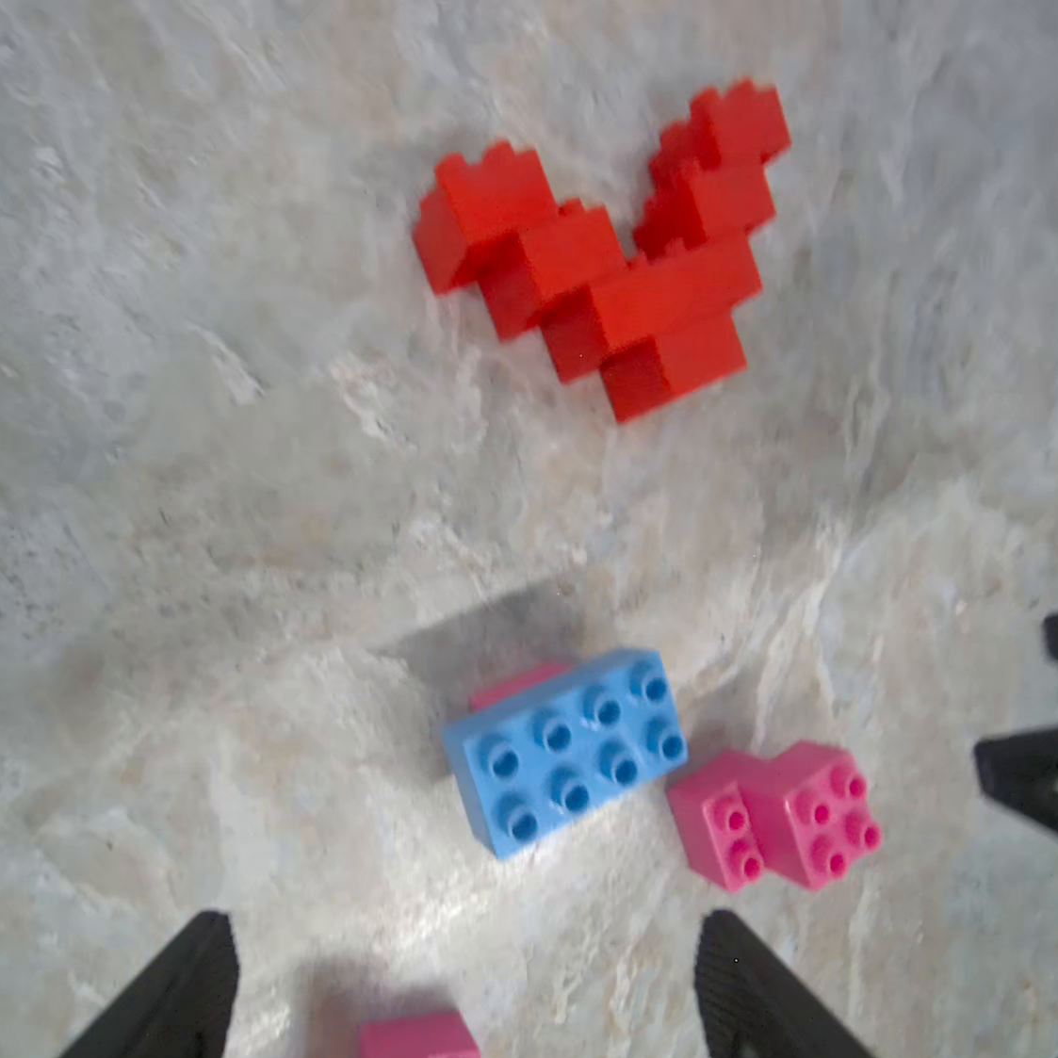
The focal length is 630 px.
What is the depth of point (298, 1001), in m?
0.182
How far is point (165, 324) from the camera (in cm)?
17.5
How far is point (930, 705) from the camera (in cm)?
27.3
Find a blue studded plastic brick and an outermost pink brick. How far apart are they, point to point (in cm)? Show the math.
Blue studded plastic brick: at (585, 736), depth ≈ 17.2 cm
Outermost pink brick: at (779, 814), depth ≈ 20.0 cm
Offset in the image plane ≈ 7.3 cm
Depth offset = 20.0 - 17.2 = 2.8 cm
Distance = √(offset in the image plane² + depth offset²) = √(7.3² + 2.8²) = 7.8 cm
